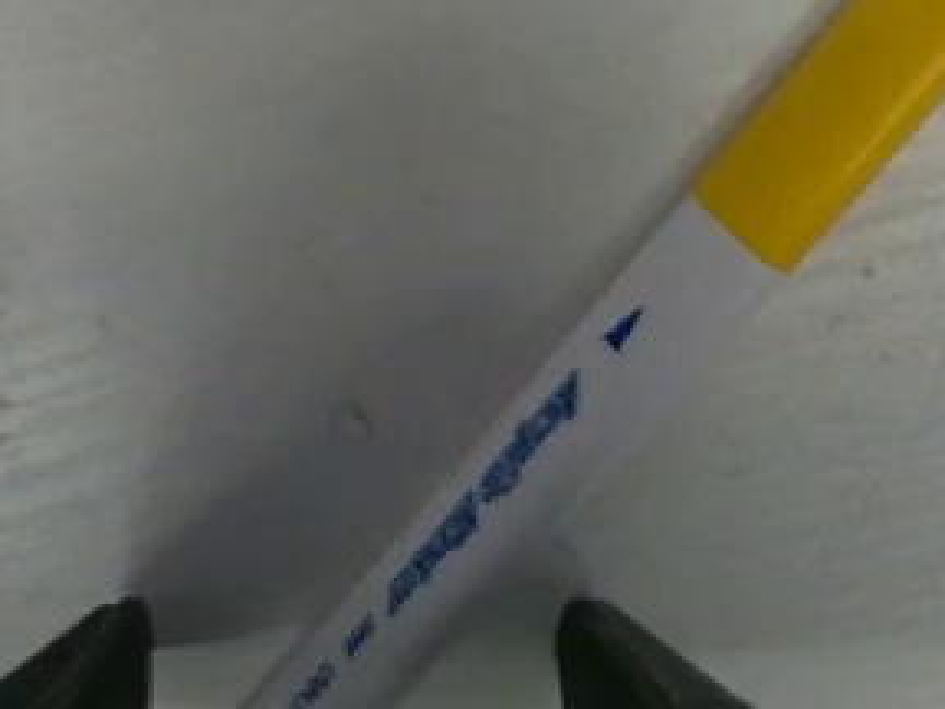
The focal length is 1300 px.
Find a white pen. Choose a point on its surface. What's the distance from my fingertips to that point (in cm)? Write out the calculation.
Where the fingertips would meet: pixel (355, 596), depth ≈ 14.9 cm
White pen: pixel (926, 11), depth ≈ 11.4 cm
Forward = object depth - fingertip depth = 11.4 - 14.9 = -3.5 cm
Right of the fingertips ≈ 5.1 cm
Down from the fingertips ≈ -5.6 cm
Distance = sqrt(forward^2 + right^2 + down^2) = sqrt((-3.5)^2 + 5.1^2 + (-5.6)^2) = 8.3 cm
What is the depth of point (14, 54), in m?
0.13
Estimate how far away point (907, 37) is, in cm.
11.5
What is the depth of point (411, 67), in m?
0.12
